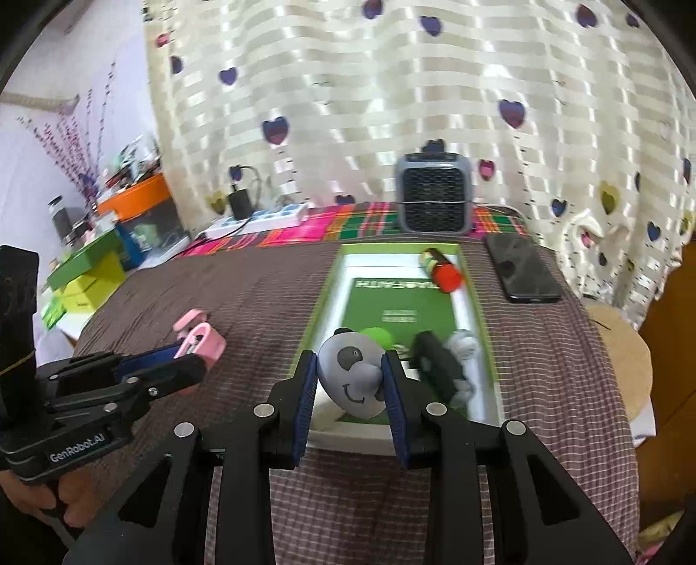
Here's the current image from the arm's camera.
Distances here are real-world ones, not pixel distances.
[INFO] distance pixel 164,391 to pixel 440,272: 0.266 metres.
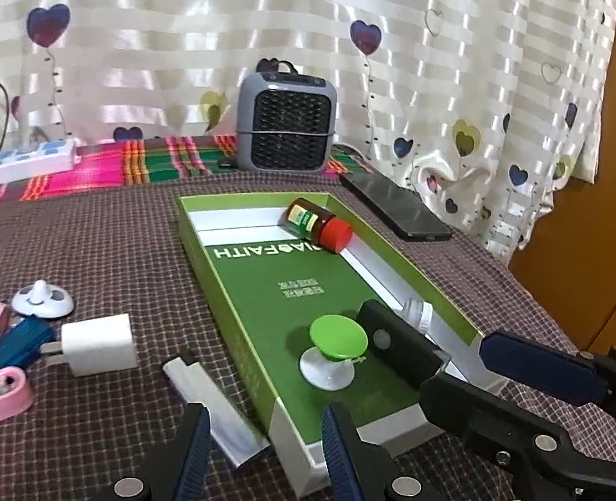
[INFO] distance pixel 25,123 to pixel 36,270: 0.344 metres.
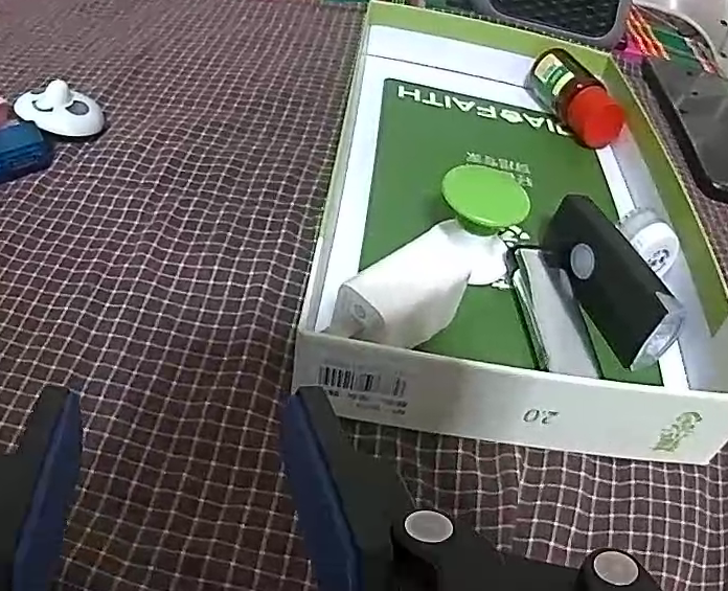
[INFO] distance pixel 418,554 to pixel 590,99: 0.280 metres.
